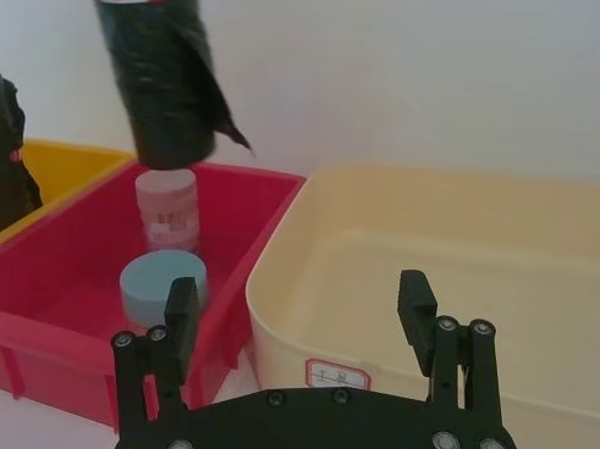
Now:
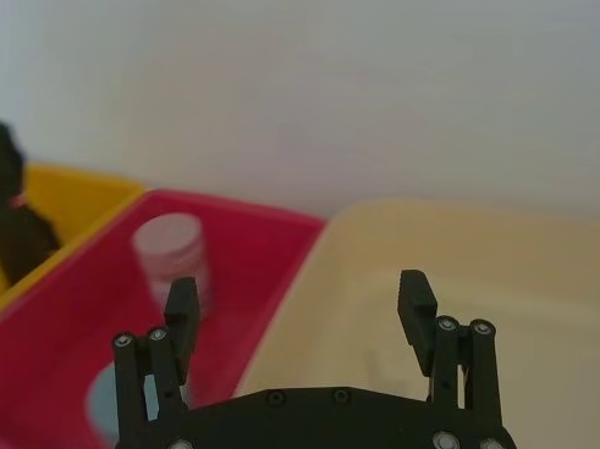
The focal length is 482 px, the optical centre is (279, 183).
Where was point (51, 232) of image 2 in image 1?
[38, 191]
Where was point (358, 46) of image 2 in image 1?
[329, 37]
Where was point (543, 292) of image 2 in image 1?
[482, 241]
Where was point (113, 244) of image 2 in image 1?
[107, 196]
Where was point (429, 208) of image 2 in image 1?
[389, 168]
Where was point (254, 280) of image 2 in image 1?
[235, 237]
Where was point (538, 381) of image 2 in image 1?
[482, 303]
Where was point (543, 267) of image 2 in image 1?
[481, 219]
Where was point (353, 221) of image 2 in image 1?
[326, 179]
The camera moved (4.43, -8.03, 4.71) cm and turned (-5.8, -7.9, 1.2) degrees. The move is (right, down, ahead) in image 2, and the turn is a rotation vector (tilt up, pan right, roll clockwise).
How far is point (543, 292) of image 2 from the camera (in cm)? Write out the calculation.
Match in image 1: (482, 241)
Lens distortion: small
Corrected for the turn = (482, 241) rotated by (5.8, 7.9, -1.2) degrees = (565, 189)
Shift in y = 189 - 292 = -103 px
Pixels from centre = 189 - 183 = 6 px
Depth = (focal length * move down - pixels from centre * move ahead) / shift = (482 * (-8.03) - 6 * 4.71) / (-103) = (-3870.46 - 28.26) / (-103) = -3898.72 / (-103) = 37.9 cm
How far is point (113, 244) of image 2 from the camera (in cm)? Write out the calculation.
Match in image 1: (107, 196)
Lens distortion: small
Corrected for the turn = (107, 196) rotated by (5.8, 7.9, -1.2) degrees = (178, 150)
Shift in y = 150 - 244 = -94 px
Pixels from centre = 150 - 183 = -33 px
Depth = (focal length * move down - pixels from centre * move ahead) / shift = (482 * (-8.03) - (-33) * 4.71) / (-94) = (-3870.46 - (-155.43)) / (-94) = -3715.03 / (-94) = 39.5 cm
